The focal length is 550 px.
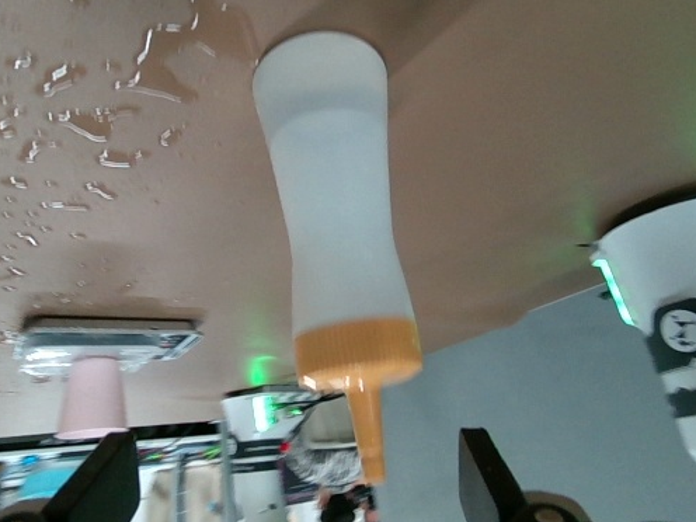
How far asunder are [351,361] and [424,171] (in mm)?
249

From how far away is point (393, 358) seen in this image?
18.4 centimetres

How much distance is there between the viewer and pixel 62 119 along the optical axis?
28.9cm

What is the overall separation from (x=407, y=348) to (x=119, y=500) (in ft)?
0.322

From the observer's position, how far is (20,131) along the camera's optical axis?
292 millimetres

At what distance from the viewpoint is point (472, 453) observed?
137 mm

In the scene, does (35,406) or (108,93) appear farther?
(35,406)

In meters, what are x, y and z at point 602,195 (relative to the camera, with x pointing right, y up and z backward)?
(0.228, 0.059, -0.487)

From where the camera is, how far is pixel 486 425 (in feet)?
5.750

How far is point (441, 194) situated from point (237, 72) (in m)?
0.218

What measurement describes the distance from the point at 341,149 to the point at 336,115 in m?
0.017

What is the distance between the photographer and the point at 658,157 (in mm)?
432

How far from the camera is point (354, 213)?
8.06 inches

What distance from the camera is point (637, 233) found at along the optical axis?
0.515 m

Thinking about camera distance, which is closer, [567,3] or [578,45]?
[567,3]

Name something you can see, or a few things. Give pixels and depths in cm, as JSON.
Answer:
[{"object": "pink cup", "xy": [94, 396], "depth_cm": 61.2}, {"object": "sauce", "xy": [333, 222], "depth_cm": 20.2}]

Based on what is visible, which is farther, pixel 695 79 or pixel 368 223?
pixel 695 79

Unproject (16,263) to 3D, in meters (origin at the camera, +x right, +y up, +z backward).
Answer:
(-0.284, -0.002, -0.455)
